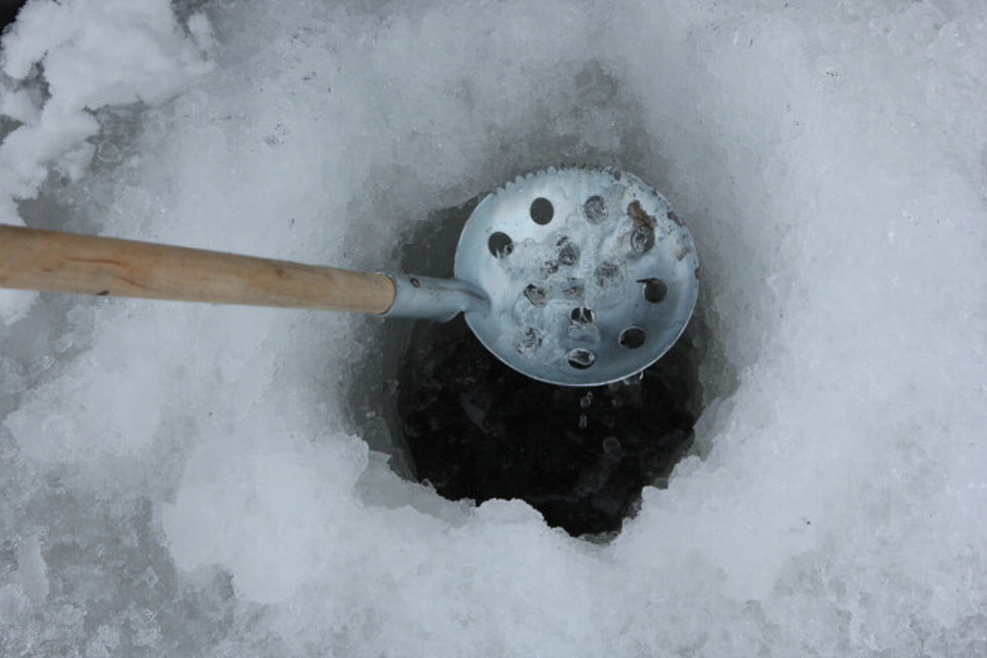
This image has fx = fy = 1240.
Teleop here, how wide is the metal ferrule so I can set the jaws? 2.2 centimeters.
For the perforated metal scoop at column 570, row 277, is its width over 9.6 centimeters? Yes.
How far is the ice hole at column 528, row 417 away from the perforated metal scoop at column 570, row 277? 13.5 centimeters.
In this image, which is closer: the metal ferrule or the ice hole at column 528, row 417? The metal ferrule.
